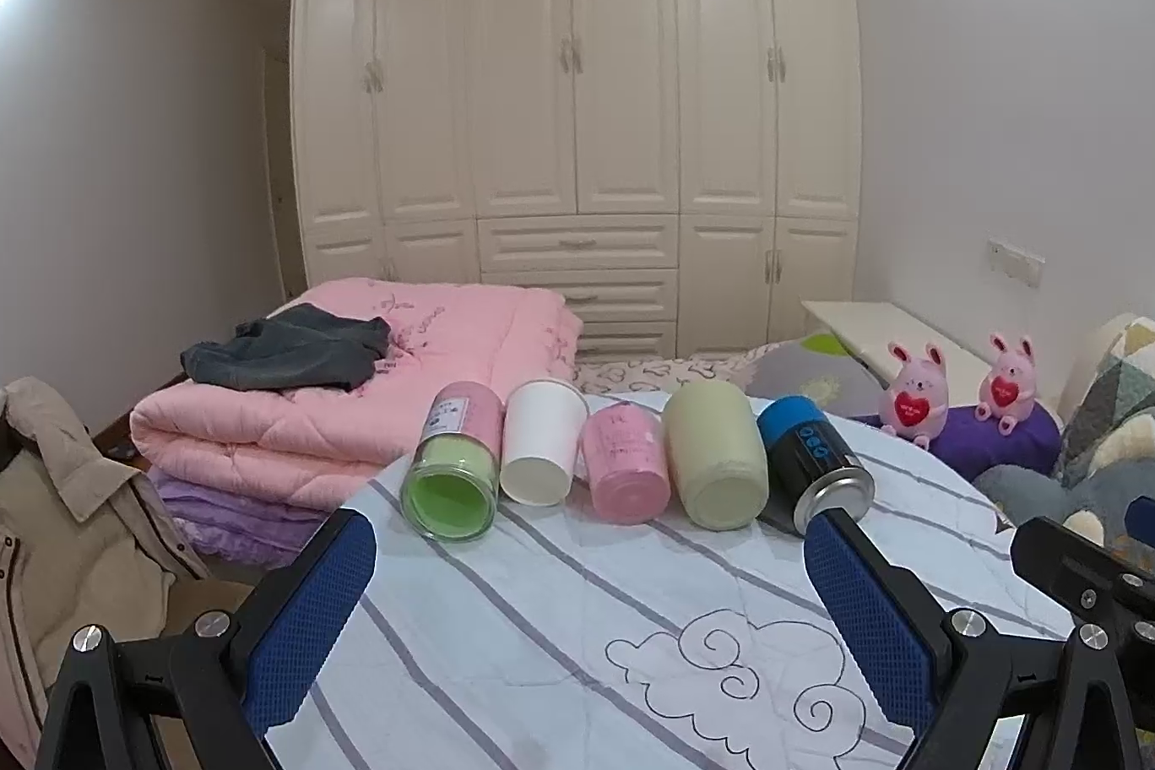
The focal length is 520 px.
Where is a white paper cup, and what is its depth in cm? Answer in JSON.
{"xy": [544, 418], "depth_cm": 39.6}
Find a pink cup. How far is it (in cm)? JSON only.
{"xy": [623, 437], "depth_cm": 36.6}
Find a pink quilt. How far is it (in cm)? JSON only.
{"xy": [304, 448], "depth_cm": 83.4}
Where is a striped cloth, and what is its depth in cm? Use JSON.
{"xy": [566, 707], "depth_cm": 22.3}
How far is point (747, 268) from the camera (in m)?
2.018
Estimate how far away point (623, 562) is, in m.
0.328
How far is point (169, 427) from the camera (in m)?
0.843
